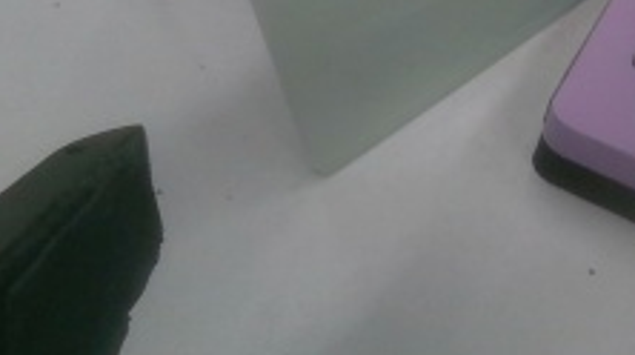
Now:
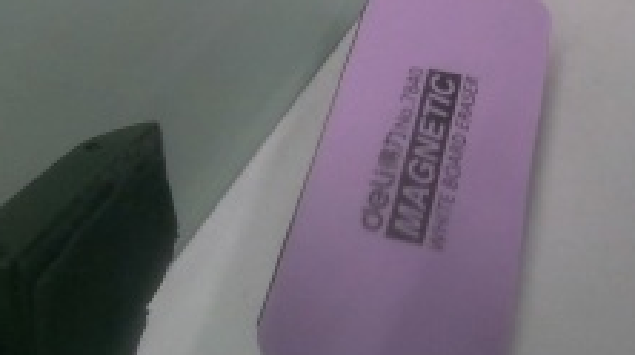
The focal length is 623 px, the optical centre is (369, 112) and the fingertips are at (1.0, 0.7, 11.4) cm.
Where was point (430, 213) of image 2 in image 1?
out of view
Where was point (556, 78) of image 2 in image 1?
out of view
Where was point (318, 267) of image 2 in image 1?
[599, 78]
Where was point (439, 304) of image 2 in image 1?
out of view
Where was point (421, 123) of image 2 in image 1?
out of view
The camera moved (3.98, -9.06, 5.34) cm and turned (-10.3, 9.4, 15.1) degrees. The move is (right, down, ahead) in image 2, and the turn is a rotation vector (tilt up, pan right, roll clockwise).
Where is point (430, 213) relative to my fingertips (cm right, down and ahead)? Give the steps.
Match in image 1: out of view, so can't triangulate
Estimated depth ≈ 14.2 cm
Right of the camera = (x - centre x) * depth / focal length = (430 - 369) * 14.2 / 623 = 1.4 cm
Down from the camera = (y - centre y) * depth / focal length = (213 - 112) * 14.2 / 623 = 2.3 cm
From the fingertips = (right, down, depth) - fingertips = (1.4, 2.3, 14.2) - (1.0, 0.7, 11.4) = (0.4, 1.6, 2.8) cm
Is that point where the fingertips would close? no
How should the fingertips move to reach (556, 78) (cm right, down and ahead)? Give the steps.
Match in image 1: out of view, so can't triangulate
Estimated depth ≈ 19.4 cm
Right of the camera = (x - centre x) * depth / focal length = (556 - 369) * 19.4 / 623 = 5.8 cm
Down from the camera = (y - centre y) * depth / focal length = (78 - 112) * 19.4 / 623 = -1.1 cm
From the fingertips = (right, down, depth) - fingertips = (5.8, -1.1, 19.4) - (1.0, 0.7, 11.4) = (4.8, -1.8, 8.0) cm
Is that point where the fingertips would close? no
